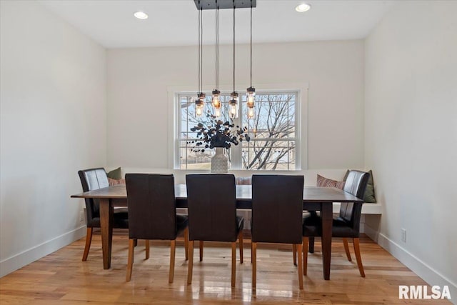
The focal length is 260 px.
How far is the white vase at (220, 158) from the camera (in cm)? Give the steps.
Opposite edges: (219, 147), (219, 173)
True size ≈ 27.2 cm
Size in pixels = 173 − 147 = 26 px
Depth = focal length × true size ÷ size in pixels = 260 × 27.2 ÷ 26 = 272.0 cm
